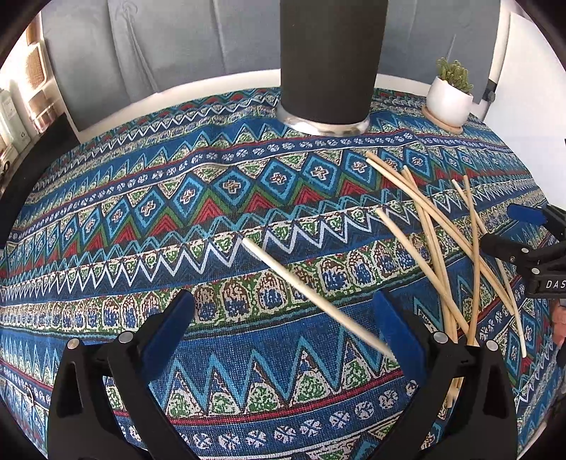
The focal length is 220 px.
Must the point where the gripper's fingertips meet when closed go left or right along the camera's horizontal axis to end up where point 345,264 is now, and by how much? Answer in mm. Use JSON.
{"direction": "right", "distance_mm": 39}

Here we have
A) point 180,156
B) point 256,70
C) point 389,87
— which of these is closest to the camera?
point 180,156

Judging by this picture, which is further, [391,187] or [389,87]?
[389,87]

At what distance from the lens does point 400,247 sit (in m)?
0.133

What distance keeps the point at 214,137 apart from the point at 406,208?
193 mm

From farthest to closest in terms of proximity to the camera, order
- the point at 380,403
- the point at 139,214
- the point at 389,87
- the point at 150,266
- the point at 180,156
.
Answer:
1. the point at 389,87
2. the point at 180,156
3. the point at 139,214
4. the point at 150,266
5. the point at 380,403

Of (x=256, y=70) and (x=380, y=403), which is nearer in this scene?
(x=380, y=403)

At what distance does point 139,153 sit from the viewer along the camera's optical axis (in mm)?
202

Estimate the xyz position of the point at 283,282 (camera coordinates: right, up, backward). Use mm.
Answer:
(0, -29, -121)

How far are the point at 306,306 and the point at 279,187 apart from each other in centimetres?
9.1

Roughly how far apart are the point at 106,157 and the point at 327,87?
0.929 feet

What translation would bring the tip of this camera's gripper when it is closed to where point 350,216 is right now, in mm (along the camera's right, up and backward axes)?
(48, 45, -16)

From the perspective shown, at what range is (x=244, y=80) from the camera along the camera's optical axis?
1.144 ft

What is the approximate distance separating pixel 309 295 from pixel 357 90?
0.635 feet

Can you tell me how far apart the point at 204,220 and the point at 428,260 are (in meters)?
0.159

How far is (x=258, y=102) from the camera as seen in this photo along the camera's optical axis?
244 mm

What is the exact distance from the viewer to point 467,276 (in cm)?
11.7

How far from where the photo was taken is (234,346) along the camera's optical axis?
0.101 m

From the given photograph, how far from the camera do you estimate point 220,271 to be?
0.125m

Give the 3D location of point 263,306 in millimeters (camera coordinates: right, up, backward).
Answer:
(-10, -41, -114)

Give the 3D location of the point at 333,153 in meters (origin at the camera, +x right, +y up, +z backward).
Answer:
(0.047, 0.072, -0.189)

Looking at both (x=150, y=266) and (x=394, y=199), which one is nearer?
(x=150, y=266)

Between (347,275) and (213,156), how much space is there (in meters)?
0.150

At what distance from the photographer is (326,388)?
0.289 feet

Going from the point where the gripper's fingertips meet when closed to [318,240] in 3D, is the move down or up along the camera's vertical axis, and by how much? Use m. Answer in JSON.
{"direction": "up", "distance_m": 0.029}

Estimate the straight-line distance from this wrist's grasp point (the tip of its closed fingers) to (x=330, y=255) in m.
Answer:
0.036

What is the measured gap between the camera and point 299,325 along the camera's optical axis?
10.8cm
